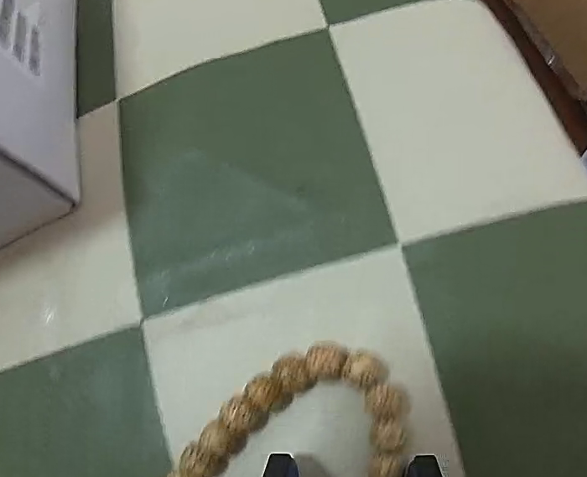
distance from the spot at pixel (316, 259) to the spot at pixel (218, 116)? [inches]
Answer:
about 2.2 in
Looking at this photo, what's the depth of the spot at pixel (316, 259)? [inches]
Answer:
about 5.4 in
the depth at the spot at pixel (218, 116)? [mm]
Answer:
about 158 mm
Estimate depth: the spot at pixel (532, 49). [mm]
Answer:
about 623 mm
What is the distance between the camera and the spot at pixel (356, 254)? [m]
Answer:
about 0.136 m
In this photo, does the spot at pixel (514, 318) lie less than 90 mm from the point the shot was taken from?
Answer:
no
